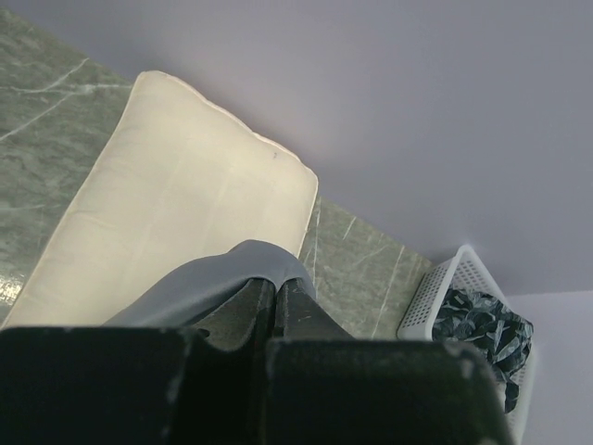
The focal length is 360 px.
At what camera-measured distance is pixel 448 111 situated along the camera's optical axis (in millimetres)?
440

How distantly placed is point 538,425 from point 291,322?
93.9cm

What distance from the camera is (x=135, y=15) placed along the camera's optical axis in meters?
0.417

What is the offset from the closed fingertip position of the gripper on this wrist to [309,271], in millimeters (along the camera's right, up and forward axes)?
(31, -62, 477)

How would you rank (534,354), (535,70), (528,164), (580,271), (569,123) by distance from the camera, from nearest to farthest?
(535,70)
(569,123)
(528,164)
(580,271)
(534,354)

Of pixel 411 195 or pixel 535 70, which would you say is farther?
pixel 411 195

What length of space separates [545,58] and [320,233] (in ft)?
1.338

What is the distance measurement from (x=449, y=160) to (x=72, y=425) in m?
0.557

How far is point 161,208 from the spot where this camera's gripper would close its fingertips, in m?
0.306

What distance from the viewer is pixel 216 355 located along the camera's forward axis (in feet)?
0.142

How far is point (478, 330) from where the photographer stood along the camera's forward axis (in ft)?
2.416

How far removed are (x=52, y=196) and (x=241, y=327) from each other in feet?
1.465

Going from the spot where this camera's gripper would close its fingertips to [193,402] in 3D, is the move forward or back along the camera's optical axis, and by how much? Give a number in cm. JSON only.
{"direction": "back", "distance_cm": 10.9}

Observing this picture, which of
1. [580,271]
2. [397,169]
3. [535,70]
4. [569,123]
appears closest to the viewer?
[535,70]

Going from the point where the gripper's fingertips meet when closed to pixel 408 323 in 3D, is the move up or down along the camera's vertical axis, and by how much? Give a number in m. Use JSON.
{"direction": "down", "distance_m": 0.173}

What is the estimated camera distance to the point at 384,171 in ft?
1.896

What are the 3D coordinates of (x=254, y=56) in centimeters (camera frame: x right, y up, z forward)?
(-4.9, 20.2, 43.2)

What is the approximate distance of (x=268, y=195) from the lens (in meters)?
0.506

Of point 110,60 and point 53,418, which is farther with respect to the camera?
point 110,60

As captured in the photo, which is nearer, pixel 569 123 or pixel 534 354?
pixel 569 123

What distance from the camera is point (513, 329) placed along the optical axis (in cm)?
74.5

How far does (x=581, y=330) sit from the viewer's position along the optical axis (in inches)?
30.35

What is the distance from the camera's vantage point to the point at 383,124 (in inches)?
19.10

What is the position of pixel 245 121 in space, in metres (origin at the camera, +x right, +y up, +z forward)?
(-0.075, 0.155, 0.545)

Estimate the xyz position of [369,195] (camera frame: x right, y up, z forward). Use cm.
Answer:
(13.3, 5.3, 65.1)

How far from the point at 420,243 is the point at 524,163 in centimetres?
31.6

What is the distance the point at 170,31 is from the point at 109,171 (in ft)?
0.600
